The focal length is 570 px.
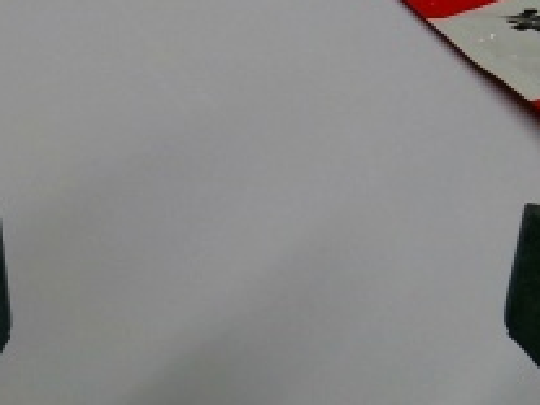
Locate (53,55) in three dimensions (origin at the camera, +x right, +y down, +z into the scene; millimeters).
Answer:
(-87, -59, 216)

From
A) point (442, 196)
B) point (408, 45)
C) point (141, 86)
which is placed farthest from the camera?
point (408, 45)

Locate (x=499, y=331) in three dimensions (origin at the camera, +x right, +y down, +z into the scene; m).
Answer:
(0.061, 0.034, 0.160)

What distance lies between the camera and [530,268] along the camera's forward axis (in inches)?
3.78

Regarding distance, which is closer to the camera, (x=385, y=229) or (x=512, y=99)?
(x=385, y=229)

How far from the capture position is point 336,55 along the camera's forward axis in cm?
22.6

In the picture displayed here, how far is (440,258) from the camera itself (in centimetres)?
17.3

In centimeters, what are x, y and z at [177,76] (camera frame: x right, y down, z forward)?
(-3.6, -4.8, 21.3)

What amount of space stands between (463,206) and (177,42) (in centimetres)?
12.4

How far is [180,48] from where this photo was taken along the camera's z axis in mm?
224

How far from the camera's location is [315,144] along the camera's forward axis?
0.197 meters

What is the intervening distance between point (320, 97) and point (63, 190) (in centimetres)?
9.8

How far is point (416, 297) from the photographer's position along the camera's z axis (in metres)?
0.165

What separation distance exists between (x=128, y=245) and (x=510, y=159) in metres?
0.129

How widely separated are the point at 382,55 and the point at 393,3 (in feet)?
0.119

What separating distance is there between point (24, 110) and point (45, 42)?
0.040 meters

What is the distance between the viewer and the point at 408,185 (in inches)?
7.42

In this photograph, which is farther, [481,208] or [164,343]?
[481,208]

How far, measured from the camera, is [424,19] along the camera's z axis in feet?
0.797

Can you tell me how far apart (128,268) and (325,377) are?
6.3cm

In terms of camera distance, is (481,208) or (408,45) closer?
(481,208)

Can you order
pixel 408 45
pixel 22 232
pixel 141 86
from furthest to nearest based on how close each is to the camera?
pixel 408 45
pixel 141 86
pixel 22 232

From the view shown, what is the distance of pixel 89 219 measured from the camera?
0.171m
